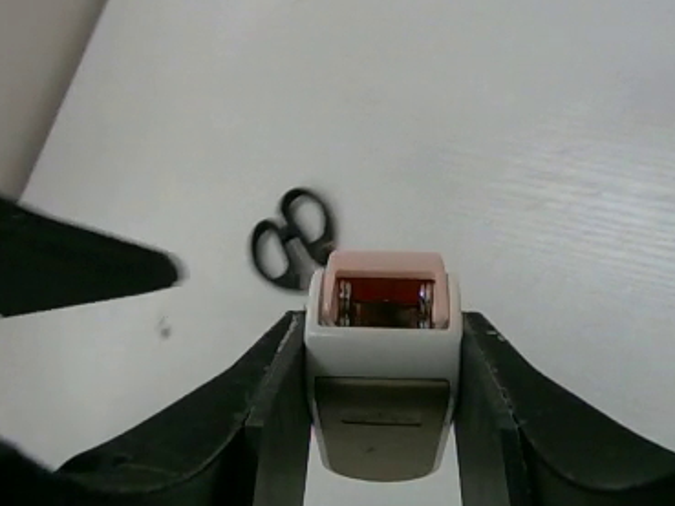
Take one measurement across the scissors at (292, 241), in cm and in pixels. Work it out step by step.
Actual span ≈ 6.3 cm
Endpoints: (265, 276), (324, 202)
Span in the image = √((324 - 265)² + (276 - 202)²) = 95 px
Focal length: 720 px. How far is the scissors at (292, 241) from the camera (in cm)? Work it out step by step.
Distance from the camera = focal length × actual span / span in the image = 720 × 6.3 / 95 = 47.7 cm
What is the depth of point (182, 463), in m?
0.073
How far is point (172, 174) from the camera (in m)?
0.566
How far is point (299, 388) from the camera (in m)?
0.128
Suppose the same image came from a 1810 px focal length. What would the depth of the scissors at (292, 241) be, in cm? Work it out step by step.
Distance from the camera = focal length × actual span / span in the image = 1810 × 6.3 / 95 = 120.0 cm
